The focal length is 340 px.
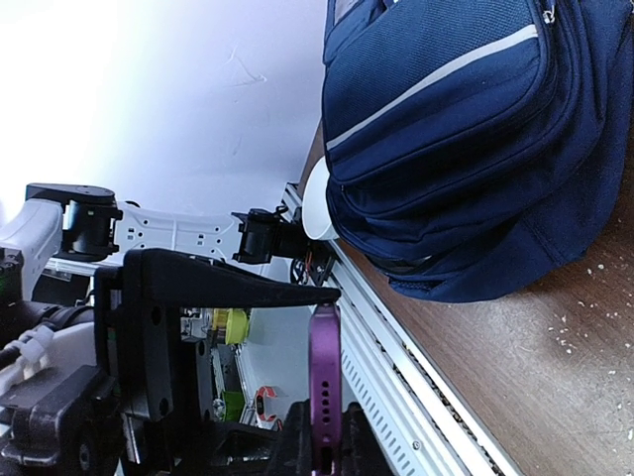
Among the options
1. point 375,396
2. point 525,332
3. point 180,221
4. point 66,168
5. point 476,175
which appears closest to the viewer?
point 476,175

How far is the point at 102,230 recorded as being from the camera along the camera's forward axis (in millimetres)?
372

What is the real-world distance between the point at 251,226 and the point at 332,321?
45.7cm

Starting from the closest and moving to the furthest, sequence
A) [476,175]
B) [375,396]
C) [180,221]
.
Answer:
1. [476,175]
2. [375,396]
3. [180,221]

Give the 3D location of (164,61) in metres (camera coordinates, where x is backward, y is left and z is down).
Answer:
(-0.569, 0.319, -0.353)

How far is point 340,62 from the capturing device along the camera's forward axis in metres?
0.315

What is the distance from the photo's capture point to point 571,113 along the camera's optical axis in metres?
0.149

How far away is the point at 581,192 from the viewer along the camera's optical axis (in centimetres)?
17.2

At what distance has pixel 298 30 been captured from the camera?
0.623 meters

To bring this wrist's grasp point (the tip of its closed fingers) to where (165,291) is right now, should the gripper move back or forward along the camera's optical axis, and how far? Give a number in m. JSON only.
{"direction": "forward", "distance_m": 0.026}

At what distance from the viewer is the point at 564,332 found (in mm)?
198

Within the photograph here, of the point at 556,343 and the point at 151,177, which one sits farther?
the point at 151,177

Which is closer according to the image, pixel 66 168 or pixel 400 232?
pixel 400 232

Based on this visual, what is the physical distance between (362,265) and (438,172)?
25.2cm

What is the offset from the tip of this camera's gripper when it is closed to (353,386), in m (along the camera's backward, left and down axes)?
(-0.330, -0.041, 0.148)

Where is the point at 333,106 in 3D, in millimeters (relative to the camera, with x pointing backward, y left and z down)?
(-328, -12, -132)

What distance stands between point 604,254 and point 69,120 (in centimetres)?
87.2

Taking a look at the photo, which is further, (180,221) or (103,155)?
(103,155)

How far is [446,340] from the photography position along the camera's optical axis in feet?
0.997

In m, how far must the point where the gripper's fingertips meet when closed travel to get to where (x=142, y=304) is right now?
0.079

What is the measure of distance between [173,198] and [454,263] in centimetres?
66.9

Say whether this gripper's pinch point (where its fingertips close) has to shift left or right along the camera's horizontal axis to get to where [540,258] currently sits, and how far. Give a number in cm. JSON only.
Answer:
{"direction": "right", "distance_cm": 14.2}

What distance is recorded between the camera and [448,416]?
27.7 cm

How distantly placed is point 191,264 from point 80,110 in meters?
0.690

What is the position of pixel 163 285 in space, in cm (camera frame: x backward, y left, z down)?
(-11.8, 6.0, 1.9)

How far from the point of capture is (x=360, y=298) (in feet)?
1.469

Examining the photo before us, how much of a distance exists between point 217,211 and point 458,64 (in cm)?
67.4
